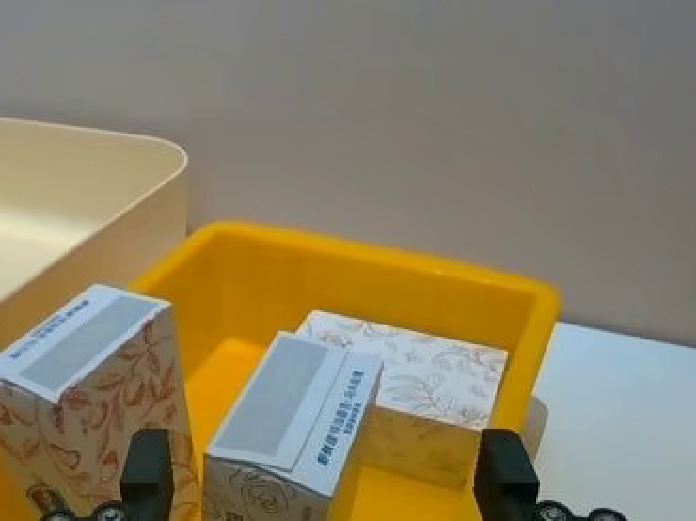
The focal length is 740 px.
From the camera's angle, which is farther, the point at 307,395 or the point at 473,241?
the point at 473,241

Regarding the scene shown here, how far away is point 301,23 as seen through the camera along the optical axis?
0.42 meters

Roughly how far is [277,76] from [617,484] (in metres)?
0.28

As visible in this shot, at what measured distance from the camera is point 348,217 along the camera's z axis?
46.4cm

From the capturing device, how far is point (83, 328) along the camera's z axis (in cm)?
23.6

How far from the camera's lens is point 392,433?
0.31 m

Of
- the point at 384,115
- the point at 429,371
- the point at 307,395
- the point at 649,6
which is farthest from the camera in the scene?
the point at 384,115

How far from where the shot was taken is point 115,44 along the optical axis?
46.5 cm

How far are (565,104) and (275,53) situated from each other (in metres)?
0.16

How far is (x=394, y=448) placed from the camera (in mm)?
313

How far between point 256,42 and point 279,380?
274 mm

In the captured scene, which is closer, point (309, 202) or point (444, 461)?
point (444, 461)

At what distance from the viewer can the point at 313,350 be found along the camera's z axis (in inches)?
8.92

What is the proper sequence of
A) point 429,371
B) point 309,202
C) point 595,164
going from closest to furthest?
point 429,371, point 595,164, point 309,202

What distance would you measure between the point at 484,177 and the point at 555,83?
6.3 cm

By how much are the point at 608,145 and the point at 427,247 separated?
0.12 m

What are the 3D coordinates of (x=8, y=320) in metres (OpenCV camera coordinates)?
(-0.145, 0.025, 0.303)

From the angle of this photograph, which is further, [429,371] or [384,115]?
[384,115]

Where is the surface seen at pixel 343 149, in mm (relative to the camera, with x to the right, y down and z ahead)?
(-4, -65, 444)

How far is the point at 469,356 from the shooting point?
1.117 feet

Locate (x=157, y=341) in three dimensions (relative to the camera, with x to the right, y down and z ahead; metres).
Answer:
(-0.066, 0.028, 0.249)

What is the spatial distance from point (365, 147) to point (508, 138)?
3.20 inches

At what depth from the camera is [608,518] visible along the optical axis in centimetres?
14.9
